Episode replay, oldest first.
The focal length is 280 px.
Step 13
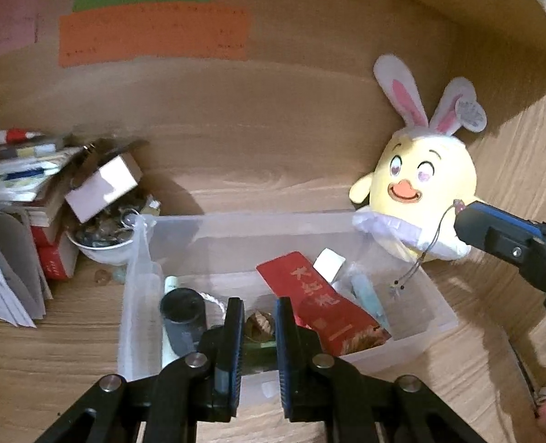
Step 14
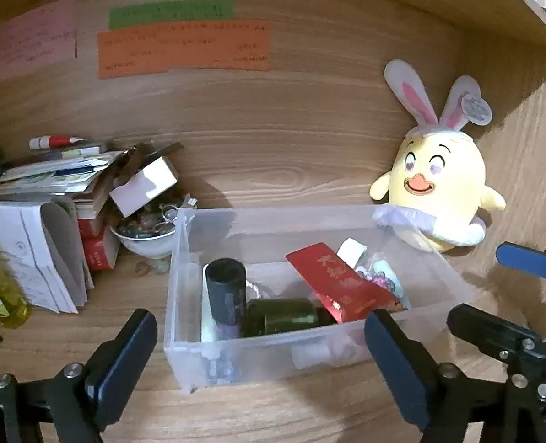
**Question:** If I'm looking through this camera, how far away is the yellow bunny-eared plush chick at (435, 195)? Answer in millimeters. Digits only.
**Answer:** 316

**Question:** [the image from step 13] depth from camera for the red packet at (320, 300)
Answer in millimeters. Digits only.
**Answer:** 248

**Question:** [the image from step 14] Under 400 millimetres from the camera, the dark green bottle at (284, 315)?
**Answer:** yes

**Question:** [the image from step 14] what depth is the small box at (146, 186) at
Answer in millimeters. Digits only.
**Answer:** 278

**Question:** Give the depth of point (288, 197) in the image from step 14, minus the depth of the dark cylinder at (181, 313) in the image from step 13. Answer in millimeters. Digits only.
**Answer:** 284

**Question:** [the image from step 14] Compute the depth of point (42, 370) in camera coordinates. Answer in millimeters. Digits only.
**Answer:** 170

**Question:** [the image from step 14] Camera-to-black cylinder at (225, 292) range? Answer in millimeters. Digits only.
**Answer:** 169

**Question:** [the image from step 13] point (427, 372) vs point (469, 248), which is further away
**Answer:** point (469, 248)

